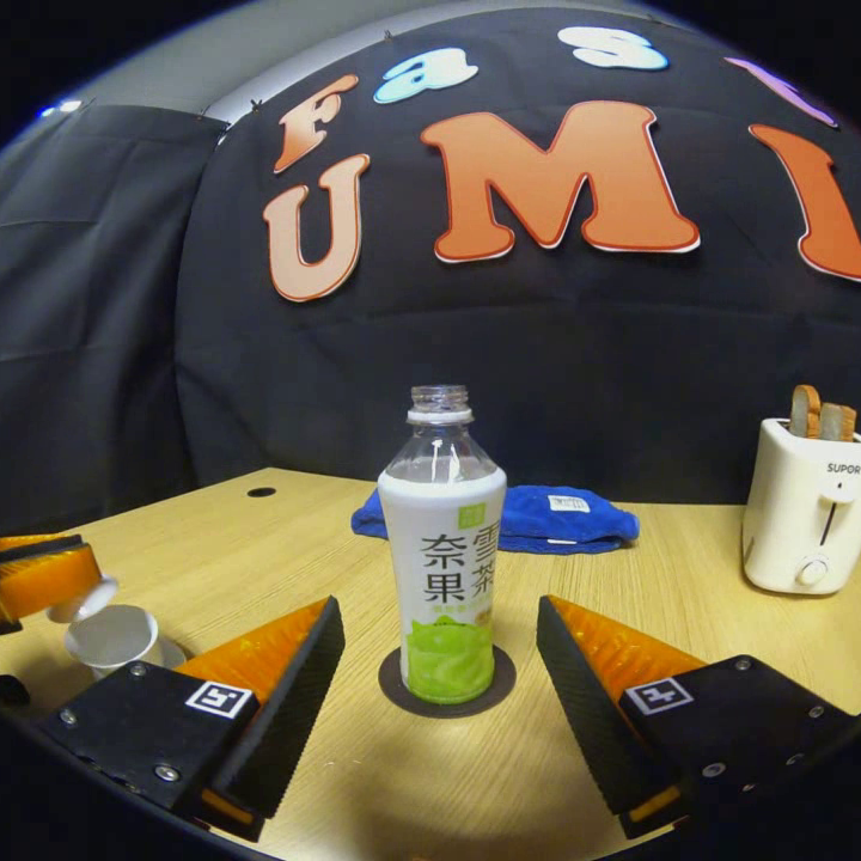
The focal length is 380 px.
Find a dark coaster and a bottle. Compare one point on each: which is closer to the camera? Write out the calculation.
Dark coaster: at (504, 683), depth ≈ 18.9 cm
Bottle: at (439, 480), depth ≈ 13.9 cm
Depths: 13.9 < 18.9
Answer: bottle
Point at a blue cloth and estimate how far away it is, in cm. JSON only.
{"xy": [561, 512], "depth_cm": 38.6}
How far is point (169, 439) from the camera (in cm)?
70.8
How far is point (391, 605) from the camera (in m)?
0.284
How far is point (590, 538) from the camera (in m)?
0.347
